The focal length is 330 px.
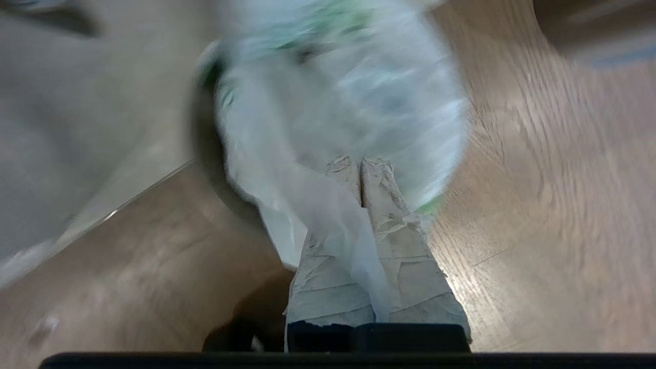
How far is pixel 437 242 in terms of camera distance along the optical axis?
614mm

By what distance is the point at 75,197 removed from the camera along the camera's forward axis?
2.062 ft

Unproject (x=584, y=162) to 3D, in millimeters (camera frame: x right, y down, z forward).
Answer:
(435, -42, 558)

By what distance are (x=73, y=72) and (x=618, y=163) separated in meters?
0.95

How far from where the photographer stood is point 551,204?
58.1cm

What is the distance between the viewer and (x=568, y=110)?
542 mm

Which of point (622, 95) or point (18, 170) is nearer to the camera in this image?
point (622, 95)

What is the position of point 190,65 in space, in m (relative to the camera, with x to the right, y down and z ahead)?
(-0.237, -0.209, 0.569)

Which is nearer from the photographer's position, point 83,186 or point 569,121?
point 569,121

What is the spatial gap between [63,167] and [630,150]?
3.295ft

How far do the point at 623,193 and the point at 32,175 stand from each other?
1.07 meters

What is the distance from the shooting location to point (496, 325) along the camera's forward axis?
2.143 ft

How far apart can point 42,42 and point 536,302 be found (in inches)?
40.01

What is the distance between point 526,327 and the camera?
2.133 feet

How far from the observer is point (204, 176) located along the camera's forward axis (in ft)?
2.00

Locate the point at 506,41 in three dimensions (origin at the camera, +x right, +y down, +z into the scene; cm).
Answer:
(29.3, -24.0, 54.2)

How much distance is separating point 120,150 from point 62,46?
0.20 metres

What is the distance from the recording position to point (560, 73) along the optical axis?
0.54 metres

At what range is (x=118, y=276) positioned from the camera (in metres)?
0.66

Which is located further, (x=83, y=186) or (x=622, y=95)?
(x=83, y=186)

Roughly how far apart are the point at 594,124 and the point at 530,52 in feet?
0.53
